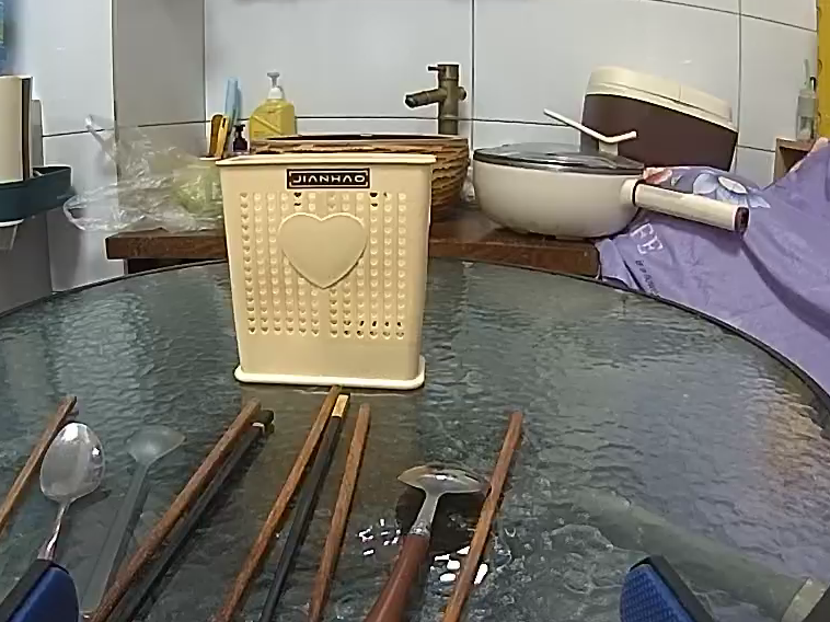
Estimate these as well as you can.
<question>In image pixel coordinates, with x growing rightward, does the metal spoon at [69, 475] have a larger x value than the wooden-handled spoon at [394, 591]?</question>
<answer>No.</answer>
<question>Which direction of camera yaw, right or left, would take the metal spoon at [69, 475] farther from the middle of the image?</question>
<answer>Right.</answer>
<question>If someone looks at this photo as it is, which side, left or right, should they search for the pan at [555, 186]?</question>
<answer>Right.</answer>
